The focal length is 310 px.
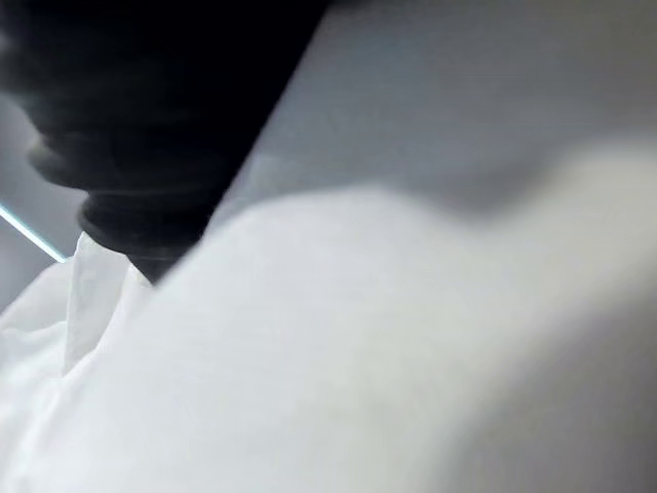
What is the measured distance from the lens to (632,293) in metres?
0.056

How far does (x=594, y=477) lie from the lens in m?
0.049

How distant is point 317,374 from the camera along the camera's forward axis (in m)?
0.074

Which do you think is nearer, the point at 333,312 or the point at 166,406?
the point at 166,406

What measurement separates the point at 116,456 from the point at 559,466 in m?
0.096

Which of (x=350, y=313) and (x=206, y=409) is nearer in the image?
(x=206, y=409)

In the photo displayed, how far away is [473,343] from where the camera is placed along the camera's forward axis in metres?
0.061

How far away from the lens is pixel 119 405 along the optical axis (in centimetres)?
8.6

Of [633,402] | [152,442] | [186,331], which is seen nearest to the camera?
[633,402]

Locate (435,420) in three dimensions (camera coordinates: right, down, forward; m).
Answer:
(0.022, 0.030, 0.058)

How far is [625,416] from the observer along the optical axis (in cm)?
5.1

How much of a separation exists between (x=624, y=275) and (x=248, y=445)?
0.270 feet

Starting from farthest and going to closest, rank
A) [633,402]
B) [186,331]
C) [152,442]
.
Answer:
[186,331] > [152,442] > [633,402]

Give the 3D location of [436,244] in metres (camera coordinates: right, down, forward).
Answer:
(0.038, -0.004, 0.102)

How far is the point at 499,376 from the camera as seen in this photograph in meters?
0.057

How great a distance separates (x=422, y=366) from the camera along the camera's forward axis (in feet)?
0.205

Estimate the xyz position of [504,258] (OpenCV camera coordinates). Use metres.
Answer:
(0.039, 0.000, 0.066)

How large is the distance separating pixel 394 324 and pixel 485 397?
0.021 meters

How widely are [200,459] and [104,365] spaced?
5.5 cm

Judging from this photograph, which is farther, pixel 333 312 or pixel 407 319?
pixel 333 312

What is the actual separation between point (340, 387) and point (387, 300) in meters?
0.039

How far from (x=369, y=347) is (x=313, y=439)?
0.022 metres

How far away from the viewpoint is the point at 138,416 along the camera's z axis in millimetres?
81
